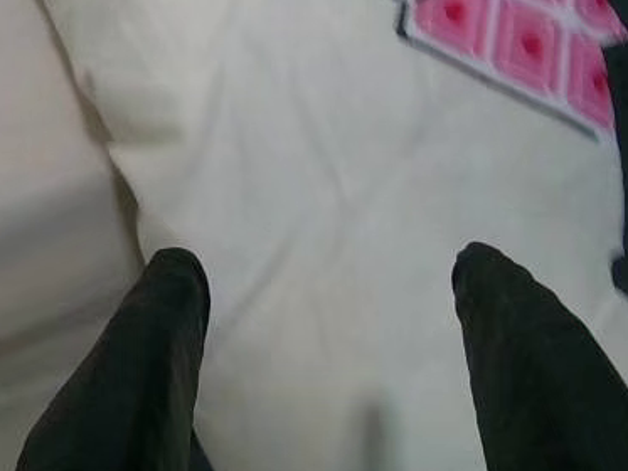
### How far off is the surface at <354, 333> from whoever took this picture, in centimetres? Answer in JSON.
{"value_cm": 20.1}

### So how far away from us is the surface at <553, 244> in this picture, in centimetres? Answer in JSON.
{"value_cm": 22.4}

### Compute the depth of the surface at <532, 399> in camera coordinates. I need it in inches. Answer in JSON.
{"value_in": 3.1}

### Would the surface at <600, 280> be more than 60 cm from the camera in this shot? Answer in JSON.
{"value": false}

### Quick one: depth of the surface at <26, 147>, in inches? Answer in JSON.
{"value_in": 9.3}

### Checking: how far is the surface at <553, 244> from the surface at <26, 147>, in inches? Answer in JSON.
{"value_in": 7.1}

